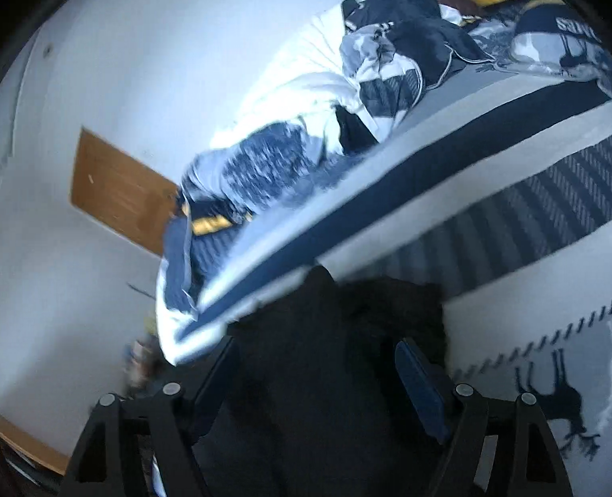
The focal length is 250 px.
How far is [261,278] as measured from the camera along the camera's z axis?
536 millimetres

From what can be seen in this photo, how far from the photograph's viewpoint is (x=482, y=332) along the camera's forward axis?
15.8 cm

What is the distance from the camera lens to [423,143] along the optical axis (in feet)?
1.14

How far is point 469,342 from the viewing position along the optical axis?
162 millimetres

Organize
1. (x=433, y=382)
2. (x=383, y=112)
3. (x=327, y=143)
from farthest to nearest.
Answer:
(x=327, y=143) > (x=383, y=112) > (x=433, y=382)

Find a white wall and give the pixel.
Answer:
[110,71]

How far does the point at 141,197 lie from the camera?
6.414ft

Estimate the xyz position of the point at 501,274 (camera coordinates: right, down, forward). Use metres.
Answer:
(0.175, 0.018, 0.169)

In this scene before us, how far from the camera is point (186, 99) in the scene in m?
1.41

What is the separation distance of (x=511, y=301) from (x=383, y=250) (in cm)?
17.5

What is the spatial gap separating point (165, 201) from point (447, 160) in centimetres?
232.2

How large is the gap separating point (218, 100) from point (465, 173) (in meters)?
1.76

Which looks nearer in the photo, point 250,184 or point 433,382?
point 433,382

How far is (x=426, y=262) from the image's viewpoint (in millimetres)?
243

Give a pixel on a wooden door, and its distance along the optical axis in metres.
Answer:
[118,191], 1.859 metres

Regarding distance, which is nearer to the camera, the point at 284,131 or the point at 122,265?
the point at 284,131

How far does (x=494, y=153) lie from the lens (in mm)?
230

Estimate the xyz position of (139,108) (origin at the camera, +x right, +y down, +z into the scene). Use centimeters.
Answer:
(-131.6, -115.3, 137.5)

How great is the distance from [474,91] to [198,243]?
962 millimetres
